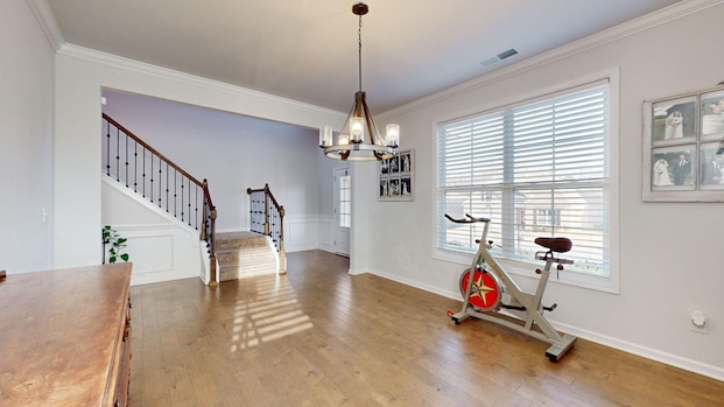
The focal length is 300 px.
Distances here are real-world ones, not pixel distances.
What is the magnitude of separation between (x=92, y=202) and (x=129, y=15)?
73.6 inches

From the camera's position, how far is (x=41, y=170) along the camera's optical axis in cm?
255

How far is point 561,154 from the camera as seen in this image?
305 centimetres

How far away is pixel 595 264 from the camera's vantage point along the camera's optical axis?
286 cm

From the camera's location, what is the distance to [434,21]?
2.55 meters

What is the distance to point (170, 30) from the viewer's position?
268 centimetres

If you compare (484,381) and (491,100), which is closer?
(484,381)

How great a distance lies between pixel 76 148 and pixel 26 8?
4.24 feet

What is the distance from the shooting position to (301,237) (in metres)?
7.73

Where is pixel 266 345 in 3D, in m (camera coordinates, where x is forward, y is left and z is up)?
(2.73, 0.87, -1.30)

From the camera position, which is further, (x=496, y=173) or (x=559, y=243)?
(x=496, y=173)

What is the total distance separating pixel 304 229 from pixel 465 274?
5.16 metres

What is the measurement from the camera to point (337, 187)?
295 inches

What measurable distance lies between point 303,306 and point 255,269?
1.82 m

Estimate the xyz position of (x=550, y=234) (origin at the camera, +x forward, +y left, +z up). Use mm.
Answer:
(3127, -1977, -329)

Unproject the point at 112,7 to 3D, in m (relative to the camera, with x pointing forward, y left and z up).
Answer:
(2.39, 2.00, 1.57)

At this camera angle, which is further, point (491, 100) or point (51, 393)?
point (491, 100)

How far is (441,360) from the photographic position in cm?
250

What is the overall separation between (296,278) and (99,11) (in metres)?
3.96

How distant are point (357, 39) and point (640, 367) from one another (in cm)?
368

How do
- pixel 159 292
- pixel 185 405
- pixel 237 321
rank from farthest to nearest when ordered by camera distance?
pixel 159 292, pixel 237 321, pixel 185 405

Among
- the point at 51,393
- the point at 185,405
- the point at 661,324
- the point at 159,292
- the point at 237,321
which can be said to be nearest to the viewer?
the point at 51,393

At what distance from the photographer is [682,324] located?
238cm
